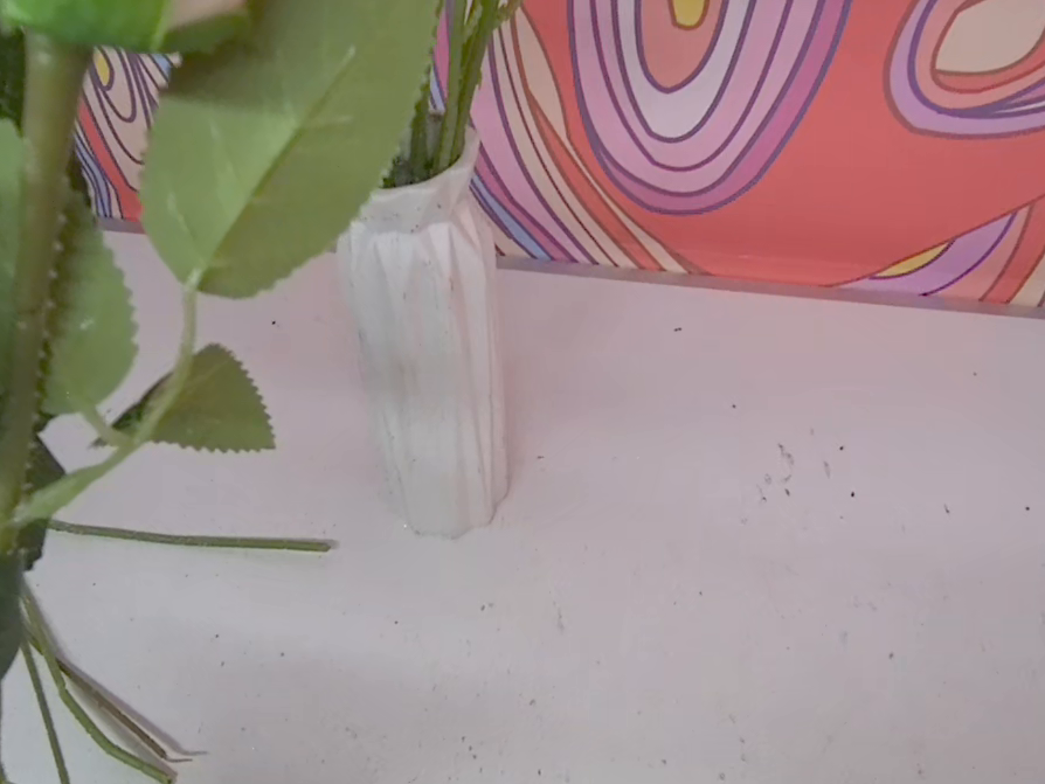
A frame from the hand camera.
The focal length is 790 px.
<question>Can you estimate how wide the faceted white vase actually is (inches)?</question>
<answer>2.8 inches</answer>
